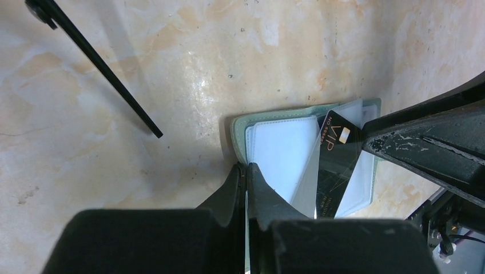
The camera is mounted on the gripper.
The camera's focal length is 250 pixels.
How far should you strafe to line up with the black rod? left 7 cm
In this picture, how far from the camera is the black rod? 10 cm
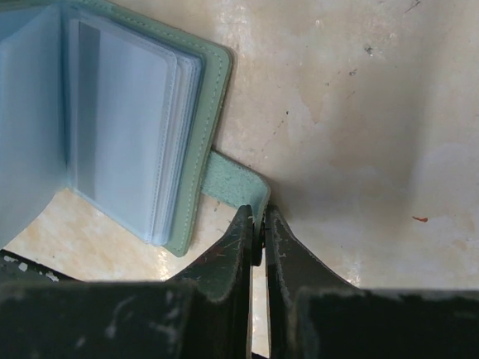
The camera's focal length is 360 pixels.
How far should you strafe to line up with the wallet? left 8 cm
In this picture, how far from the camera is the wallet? 16 cm
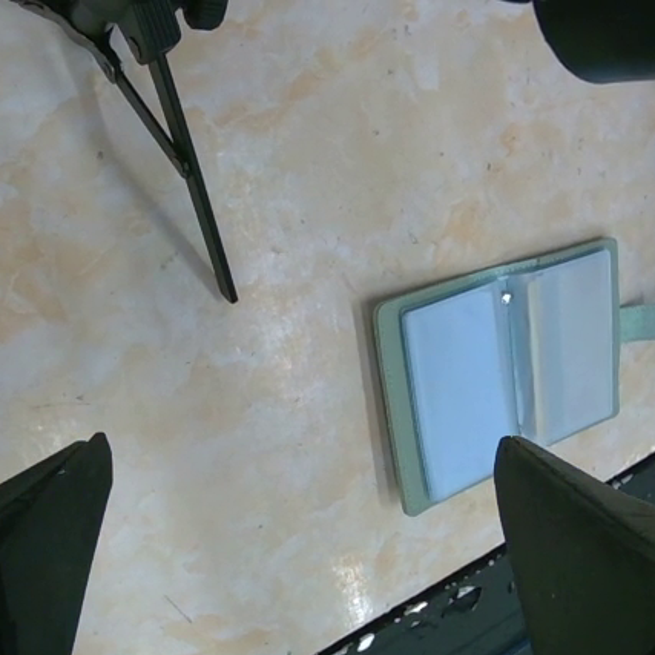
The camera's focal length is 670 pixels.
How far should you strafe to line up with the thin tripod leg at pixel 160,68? left 4 cm
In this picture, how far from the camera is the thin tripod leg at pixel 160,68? 18 cm
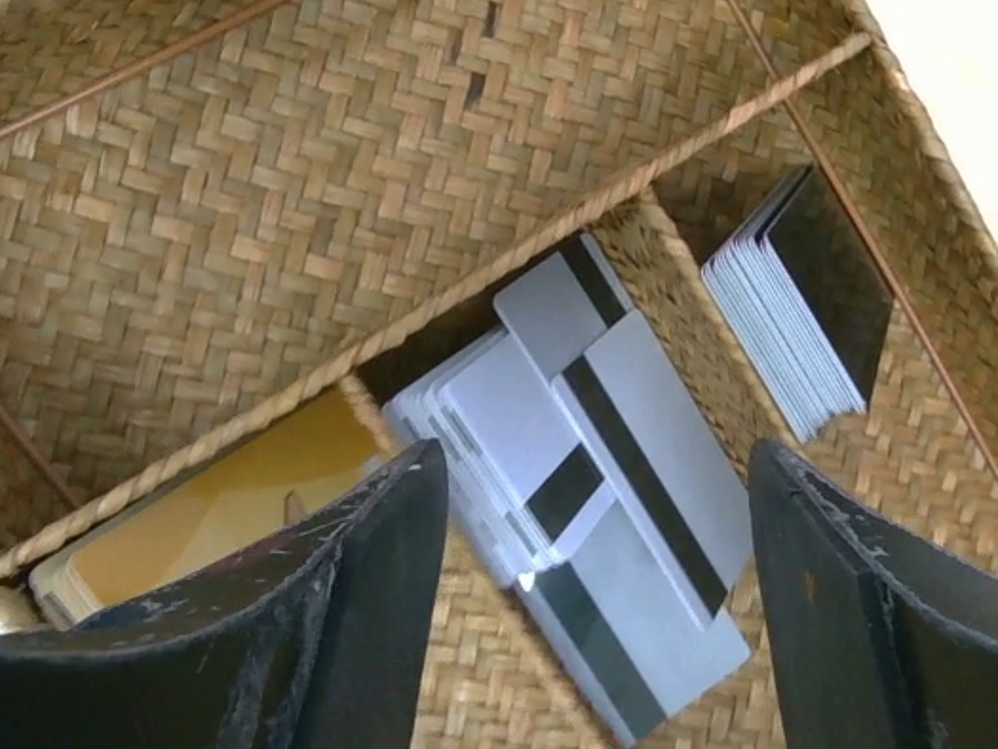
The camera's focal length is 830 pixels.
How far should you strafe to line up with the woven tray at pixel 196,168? left 11 cm
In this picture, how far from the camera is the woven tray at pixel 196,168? 23 cm
